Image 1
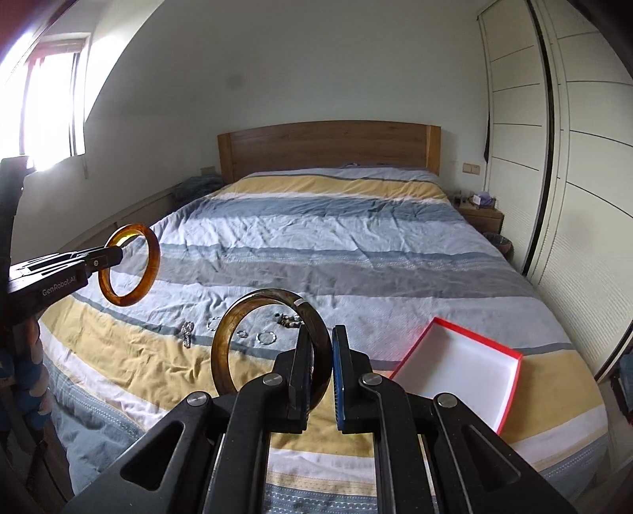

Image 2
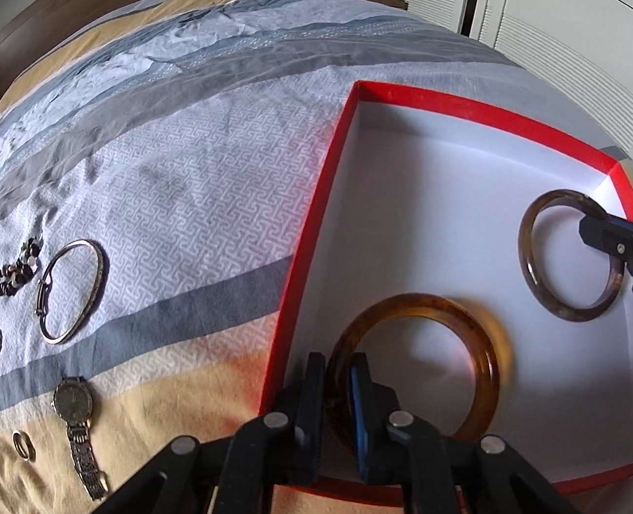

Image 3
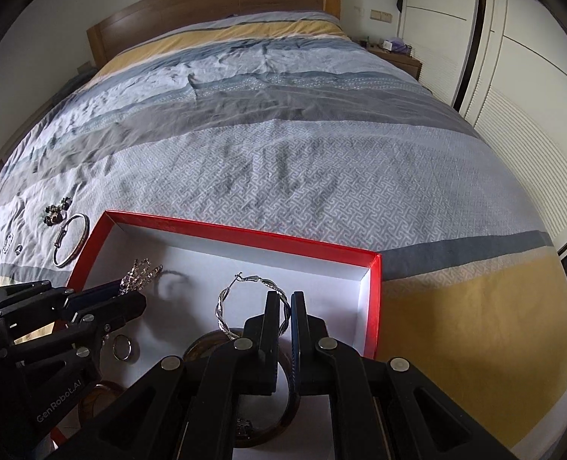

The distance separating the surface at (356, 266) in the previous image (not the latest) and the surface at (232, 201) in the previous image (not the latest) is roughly 8 centimeters.
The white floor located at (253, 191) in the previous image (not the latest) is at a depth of 17 centimeters.
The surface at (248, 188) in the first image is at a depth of 156 centimeters.
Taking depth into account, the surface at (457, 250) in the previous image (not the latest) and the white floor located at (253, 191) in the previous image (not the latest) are 11 centimeters apart.
